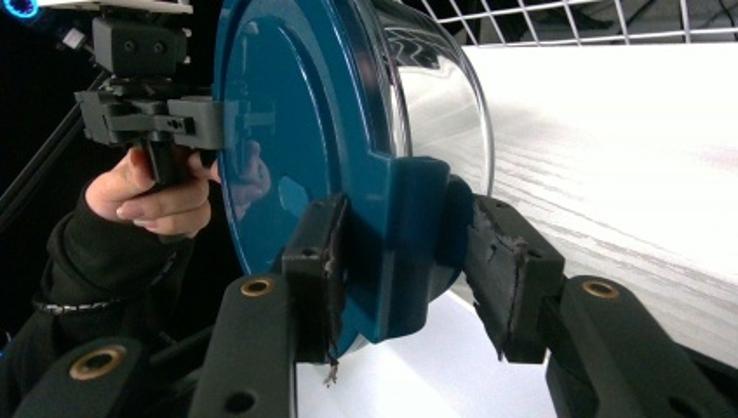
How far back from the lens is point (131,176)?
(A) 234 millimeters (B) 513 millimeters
A
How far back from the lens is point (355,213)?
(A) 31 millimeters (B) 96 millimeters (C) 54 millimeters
B
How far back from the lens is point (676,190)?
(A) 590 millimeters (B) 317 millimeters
B
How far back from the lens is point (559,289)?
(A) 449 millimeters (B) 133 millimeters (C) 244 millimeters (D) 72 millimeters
D
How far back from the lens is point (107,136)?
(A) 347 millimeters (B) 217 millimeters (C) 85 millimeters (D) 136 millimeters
B
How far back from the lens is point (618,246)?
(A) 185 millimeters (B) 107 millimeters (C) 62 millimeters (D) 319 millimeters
D
